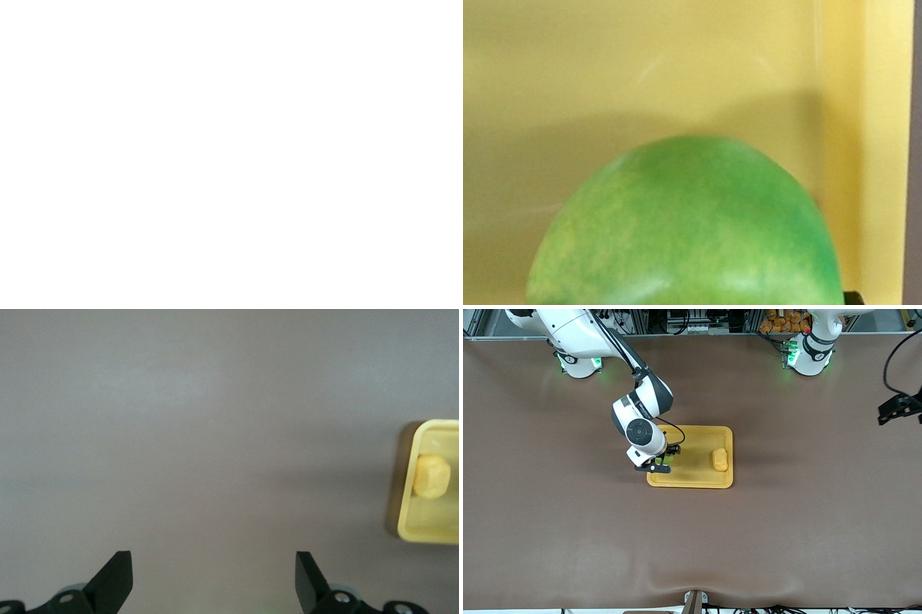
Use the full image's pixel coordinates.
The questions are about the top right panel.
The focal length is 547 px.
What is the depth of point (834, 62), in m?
0.17
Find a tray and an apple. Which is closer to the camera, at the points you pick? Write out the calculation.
Tray: pixel (883, 53), depth ≈ 15.2 cm
Apple: pixel (686, 265), depth ≈ 11.0 cm
Compare the depths: 11.0 < 15.2
Answer: apple
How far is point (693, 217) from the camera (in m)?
0.11
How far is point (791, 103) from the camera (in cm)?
18.6
